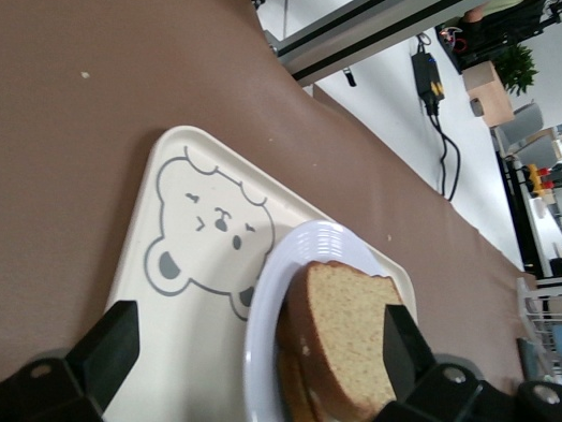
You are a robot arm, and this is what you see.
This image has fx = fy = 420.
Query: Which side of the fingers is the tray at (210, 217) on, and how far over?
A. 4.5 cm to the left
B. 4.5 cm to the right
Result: A. 4.5 cm to the left
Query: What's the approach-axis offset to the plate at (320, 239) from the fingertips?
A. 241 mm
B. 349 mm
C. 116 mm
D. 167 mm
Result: D. 167 mm
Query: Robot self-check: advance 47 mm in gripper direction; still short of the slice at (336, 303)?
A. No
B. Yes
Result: B. Yes
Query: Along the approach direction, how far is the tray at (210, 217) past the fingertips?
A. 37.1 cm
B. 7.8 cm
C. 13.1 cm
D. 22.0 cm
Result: C. 13.1 cm
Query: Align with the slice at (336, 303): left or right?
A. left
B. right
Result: B. right
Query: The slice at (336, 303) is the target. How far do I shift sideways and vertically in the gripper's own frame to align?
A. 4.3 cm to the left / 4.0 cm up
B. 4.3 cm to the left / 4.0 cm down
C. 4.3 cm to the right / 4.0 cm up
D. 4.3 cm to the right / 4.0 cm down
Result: D. 4.3 cm to the right / 4.0 cm down
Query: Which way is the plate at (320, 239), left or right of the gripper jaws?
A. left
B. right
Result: B. right
